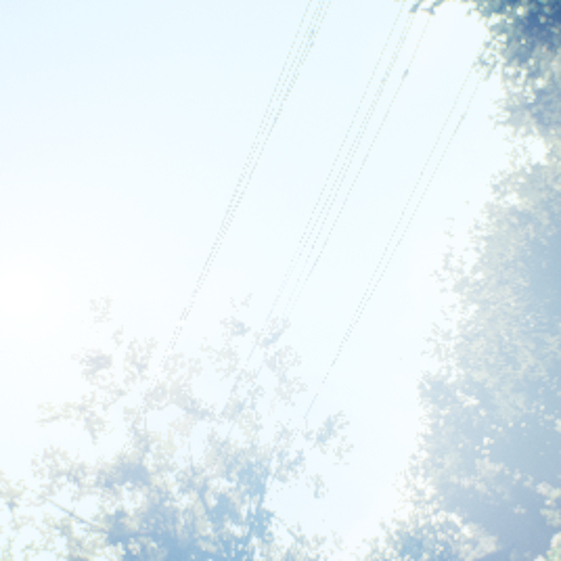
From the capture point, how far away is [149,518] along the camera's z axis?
2779 centimetres

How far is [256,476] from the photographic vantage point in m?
28.5

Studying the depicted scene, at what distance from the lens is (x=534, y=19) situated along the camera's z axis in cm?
4681

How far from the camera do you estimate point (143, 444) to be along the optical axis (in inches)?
1065

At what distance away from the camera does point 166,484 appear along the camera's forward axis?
1101 inches

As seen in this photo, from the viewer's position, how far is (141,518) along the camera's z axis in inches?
1077

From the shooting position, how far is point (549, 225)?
52.0m

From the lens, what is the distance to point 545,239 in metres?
53.5

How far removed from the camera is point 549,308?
2083 inches
